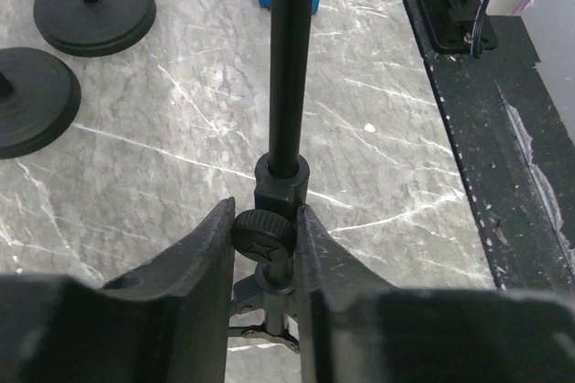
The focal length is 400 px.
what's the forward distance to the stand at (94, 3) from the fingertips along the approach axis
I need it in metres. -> 0.285 m
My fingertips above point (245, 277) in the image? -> yes
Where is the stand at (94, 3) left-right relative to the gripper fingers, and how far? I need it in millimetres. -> left: 183 mm
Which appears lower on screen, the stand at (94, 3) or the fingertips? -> the fingertips
